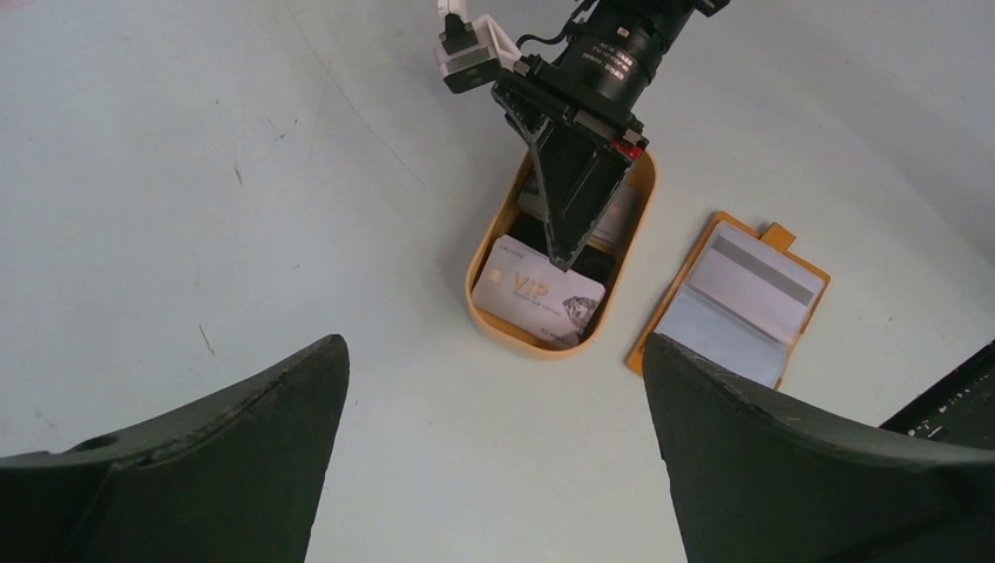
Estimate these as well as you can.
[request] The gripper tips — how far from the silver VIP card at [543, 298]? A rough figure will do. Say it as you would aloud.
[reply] twenty-two centimetres
